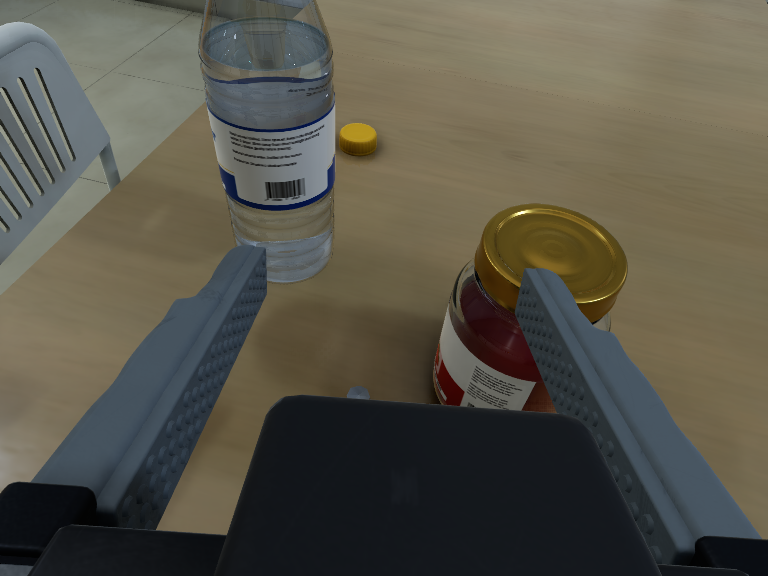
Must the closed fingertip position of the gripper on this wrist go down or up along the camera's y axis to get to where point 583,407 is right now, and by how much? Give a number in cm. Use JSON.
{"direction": "down", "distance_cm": 2.8}

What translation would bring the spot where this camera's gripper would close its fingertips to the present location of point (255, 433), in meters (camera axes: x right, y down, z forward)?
(-0.068, 0.076, 0.096)

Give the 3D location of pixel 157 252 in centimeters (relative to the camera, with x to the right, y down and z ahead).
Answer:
(-14.9, -2.3, 34.4)

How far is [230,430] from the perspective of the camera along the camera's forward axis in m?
0.26

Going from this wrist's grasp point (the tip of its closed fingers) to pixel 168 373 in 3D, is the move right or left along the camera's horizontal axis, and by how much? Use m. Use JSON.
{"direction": "left", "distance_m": 0.045}

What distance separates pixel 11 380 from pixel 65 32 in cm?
249.0

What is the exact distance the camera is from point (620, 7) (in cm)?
70.7

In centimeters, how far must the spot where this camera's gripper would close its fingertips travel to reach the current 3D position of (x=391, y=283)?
17.1

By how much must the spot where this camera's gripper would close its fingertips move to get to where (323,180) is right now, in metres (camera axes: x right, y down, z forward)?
(-0.036, -0.056, 0.118)

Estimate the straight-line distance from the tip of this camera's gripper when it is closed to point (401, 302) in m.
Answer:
0.16

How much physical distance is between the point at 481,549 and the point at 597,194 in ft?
1.40

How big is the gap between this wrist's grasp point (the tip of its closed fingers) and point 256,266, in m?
0.04

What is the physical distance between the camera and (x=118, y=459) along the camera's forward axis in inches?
3.22

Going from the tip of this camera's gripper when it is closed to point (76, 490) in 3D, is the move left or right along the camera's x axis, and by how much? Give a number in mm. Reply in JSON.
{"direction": "left", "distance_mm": 46}

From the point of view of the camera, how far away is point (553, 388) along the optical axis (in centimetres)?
13.2

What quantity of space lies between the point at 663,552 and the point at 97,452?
0.291 feet

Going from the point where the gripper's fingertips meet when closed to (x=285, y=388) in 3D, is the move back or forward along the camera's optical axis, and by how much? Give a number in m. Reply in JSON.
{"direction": "forward", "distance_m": 0.114}

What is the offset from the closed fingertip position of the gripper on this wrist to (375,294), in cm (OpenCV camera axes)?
(-0.8, 0.6, 16.3)

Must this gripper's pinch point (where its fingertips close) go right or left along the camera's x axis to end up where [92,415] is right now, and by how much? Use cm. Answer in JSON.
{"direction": "left", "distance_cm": 5.3}

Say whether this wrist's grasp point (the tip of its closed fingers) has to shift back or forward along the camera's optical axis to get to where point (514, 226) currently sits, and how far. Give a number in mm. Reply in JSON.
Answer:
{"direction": "forward", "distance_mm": 54}
